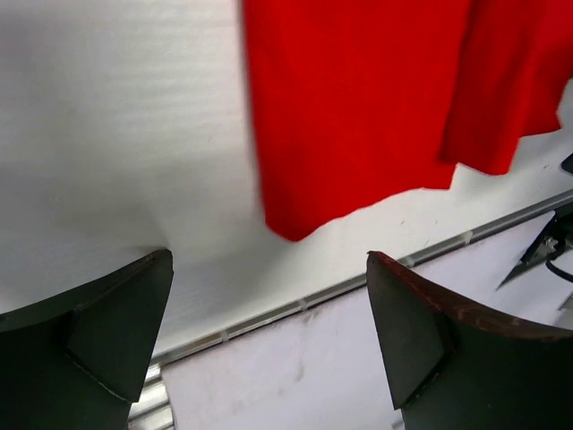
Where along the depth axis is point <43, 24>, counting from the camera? Close to 9.0 cm.
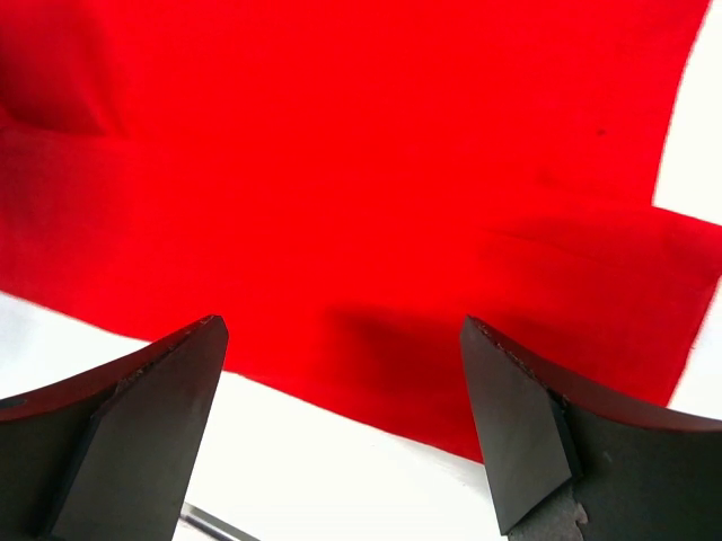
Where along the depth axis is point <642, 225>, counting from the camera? Close to 16.5 cm.
